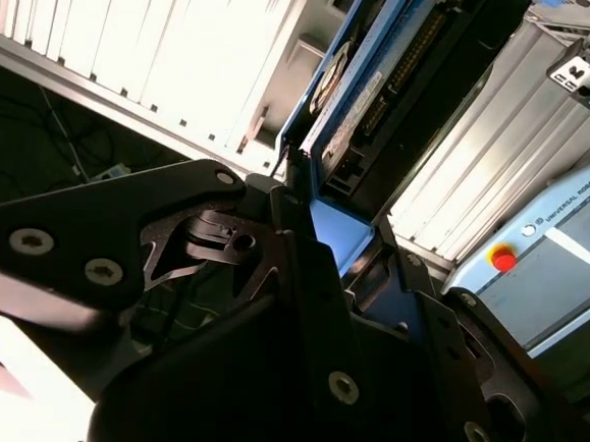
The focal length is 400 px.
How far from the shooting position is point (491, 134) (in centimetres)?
50.9

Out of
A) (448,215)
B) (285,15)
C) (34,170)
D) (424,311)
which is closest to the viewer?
(424,311)

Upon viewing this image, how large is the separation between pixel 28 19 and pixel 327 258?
0.534 m

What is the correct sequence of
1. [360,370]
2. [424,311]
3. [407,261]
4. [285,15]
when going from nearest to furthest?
[360,370], [424,311], [407,261], [285,15]

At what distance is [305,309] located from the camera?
0.079 m

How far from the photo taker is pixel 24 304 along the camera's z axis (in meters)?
0.063

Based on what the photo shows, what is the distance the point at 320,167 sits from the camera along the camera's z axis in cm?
14.2

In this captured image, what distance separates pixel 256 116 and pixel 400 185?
0.398 m

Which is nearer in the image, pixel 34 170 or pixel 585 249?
pixel 585 249

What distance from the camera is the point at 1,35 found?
1.529 ft

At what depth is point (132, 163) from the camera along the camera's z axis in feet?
4.506

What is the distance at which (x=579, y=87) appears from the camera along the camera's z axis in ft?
1.178

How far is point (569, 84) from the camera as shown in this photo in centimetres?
35.8

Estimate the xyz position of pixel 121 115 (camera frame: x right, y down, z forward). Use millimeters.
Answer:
(-219, -133, 507)

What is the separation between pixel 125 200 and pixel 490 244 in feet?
1.813

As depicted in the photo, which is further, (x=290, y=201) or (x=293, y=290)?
(x=290, y=201)

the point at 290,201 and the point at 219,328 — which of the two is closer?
the point at 219,328

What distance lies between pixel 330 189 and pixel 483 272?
0.509 metres

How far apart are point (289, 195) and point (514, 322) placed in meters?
0.616

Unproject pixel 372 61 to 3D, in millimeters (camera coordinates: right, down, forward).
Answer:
(26, -53, 133)

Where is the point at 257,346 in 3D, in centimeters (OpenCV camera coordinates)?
(-0.7, 2.3, 7.4)

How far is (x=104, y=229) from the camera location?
0.076m

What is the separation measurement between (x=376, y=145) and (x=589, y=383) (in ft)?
7.716
